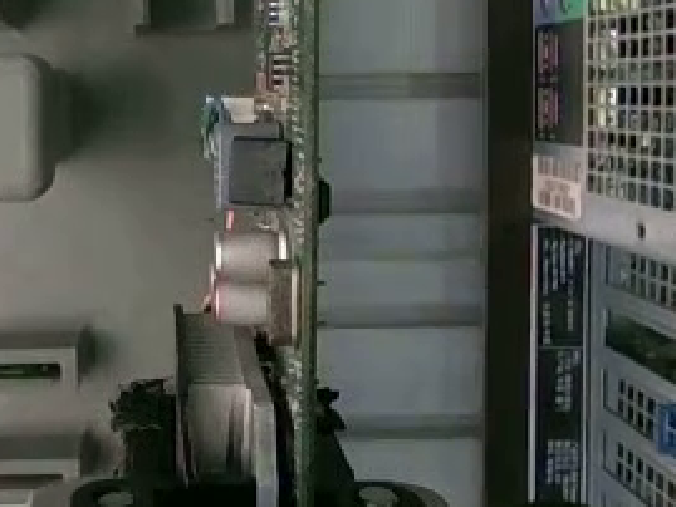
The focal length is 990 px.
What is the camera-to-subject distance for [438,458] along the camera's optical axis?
1.197ft

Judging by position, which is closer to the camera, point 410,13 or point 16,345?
point 16,345

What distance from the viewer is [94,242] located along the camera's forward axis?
32.9 cm

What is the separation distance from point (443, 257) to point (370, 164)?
41 mm

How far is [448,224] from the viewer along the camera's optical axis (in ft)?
1.16

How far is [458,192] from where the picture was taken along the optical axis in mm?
352

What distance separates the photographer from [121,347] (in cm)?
33.7

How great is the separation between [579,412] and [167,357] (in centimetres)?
13.9

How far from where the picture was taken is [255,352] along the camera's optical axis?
144 mm

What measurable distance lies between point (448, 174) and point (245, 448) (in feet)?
0.77

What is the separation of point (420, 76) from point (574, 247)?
75 millimetres

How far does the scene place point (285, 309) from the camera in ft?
0.46

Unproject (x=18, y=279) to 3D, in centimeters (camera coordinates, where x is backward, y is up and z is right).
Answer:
(-32.7, -1.0, -10.8)

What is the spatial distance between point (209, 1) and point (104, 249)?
0.299 feet

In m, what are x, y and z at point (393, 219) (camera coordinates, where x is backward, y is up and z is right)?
(-0.350, 0.012, 0.018)

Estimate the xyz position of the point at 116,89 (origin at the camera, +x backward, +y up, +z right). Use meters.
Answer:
(-0.321, 0.055, -0.073)

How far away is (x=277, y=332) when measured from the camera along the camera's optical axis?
142 mm

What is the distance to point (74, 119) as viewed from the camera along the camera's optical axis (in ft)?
1.05

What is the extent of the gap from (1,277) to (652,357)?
0.20 metres

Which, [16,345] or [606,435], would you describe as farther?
[606,435]
